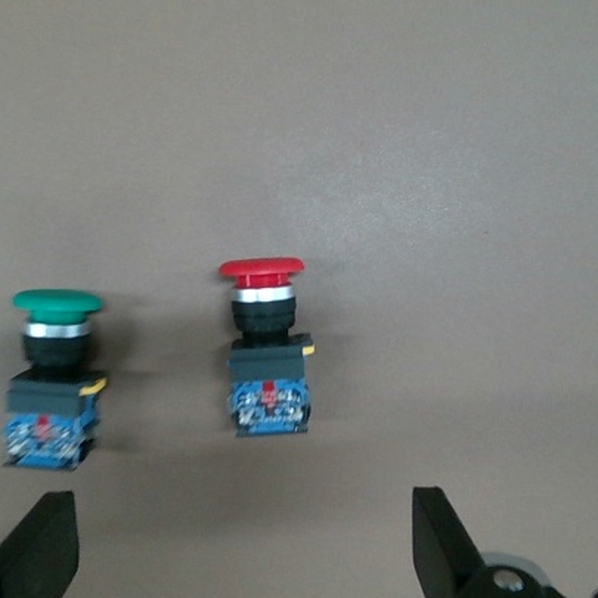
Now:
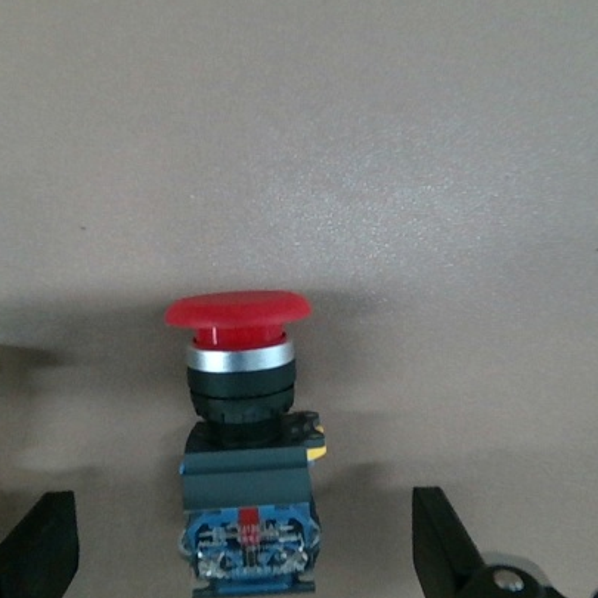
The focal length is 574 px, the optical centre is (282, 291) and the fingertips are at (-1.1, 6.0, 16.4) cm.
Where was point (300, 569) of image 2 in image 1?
[299, 418]
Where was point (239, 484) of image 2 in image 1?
[262, 368]
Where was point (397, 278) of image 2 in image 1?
[359, 250]
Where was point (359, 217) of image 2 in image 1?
[335, 212]
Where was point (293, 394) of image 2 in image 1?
[294, 317]
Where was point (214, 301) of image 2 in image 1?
[247, 261]
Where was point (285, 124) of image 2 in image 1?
[288, 155]
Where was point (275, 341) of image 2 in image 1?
[284, 284]
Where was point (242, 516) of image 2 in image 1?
[265, 386]
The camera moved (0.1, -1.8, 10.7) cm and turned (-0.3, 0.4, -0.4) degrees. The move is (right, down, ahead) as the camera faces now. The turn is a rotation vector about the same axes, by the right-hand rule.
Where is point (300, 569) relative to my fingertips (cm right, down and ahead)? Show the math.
Same point in image 1: (299, 418)
Lens distortion: small
Without the rotation = (299, 418) rotated by (0.3, -0.4, 0.4) degrees = (294, 415)
Parallax in y = 415 - 569 = -154 px
Pixels from centre = 415 - 291 = 124 px
Depth = (focal length · move down - pixels from centre · move ahead) / parallax = (574 · (-1.8) - 124 · 10.7) / (-154) = (-1033.2 - 1326.8) / (-154) = -2360 / (-154) = 15.3 cm
Right of the camera = (x - centre x) · depth / focal length = (300 - 282) · 15.3 / 574 = 0.5 cm
Down from the camera = (y - centre y) · depth / focal length = (569 - 291) · 15.3 / 574 = 7.4 cm
Offset = (right, down, depth) - fingertips = (0.5, 7.4, 15.3) - (-1.1, 6.0, 16.4) = (1.6, 1.4, -1.1) cm
Between the fingers? maybe
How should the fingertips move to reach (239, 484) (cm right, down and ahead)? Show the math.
Same point in image 1: (262, 368)
Lens distortion: small
Without the rotation = (262, 368) rotated by (0.3, -0.4, 0.4) degrees = (257, 365)
Parallax in y = 365 - 484 = -119 px
Pixels from centre = 365 - 291 = 74 px
Depth = (focal length · move down - pixels from centre · move ahead) / parallax = (574 · (-1.8) - 74 · 10.7) / (-119) = (-1033.2 - 791.8) / (-119) = -1825 / (-119) = 15.3 cm
Right of the camera = (x - centre x) · depth / focal length = (239 - 282) · 15.3 / 574 = -1.1 cm
Down from the camera = (y - centre y) · depth / focal length = (484 - 291) · 15.3 / 574 = 5.1 cm
Offset = (right, down, depth) - fingertips = (-1.1, 5.1, 15.3) - (-1.1, 6.0, 16.4) = (0.0, -0.9, -1.1) cm
Between the fingers? yes
